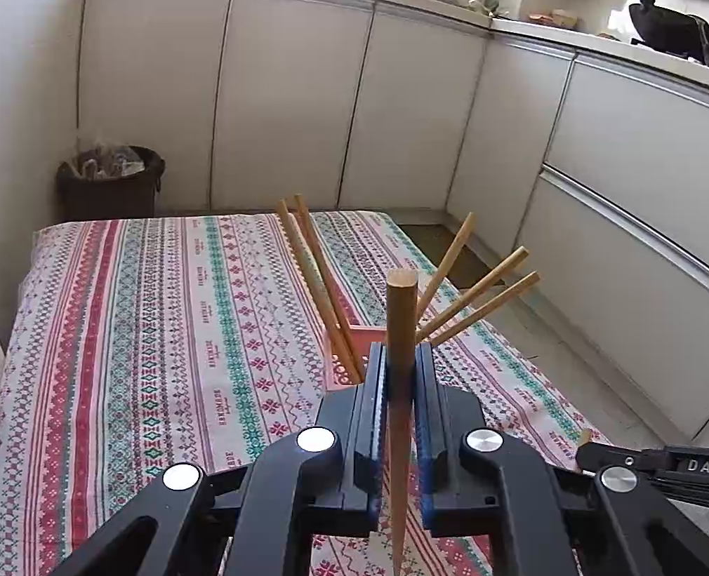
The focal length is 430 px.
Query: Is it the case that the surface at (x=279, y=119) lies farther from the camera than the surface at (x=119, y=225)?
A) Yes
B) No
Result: A
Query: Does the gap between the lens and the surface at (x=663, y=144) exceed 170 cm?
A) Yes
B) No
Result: B
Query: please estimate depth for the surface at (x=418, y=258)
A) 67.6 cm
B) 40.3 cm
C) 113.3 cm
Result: A
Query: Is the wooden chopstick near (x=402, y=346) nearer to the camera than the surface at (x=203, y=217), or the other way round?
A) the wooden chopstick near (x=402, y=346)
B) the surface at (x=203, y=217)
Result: A
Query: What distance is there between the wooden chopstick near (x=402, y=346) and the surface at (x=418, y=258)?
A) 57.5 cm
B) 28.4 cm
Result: A
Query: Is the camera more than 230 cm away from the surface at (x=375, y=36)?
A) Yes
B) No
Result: B
